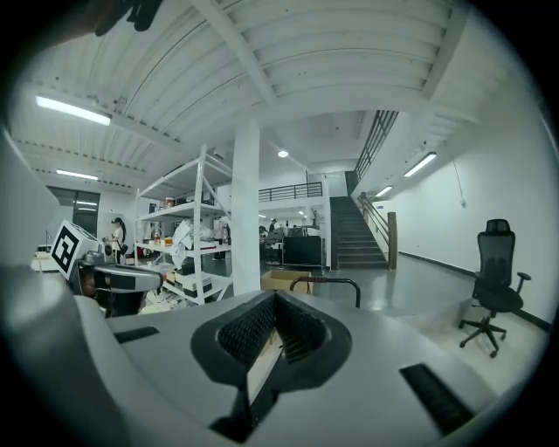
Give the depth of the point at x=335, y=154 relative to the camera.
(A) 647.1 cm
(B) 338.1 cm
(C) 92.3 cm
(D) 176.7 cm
A
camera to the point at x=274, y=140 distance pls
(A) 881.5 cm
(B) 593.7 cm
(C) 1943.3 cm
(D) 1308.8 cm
B
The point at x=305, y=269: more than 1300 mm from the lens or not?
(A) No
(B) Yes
B
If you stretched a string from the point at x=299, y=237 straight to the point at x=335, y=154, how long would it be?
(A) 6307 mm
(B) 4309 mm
A
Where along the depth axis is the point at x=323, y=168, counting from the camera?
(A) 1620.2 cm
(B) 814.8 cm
B
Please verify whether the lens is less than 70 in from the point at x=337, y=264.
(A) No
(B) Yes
A
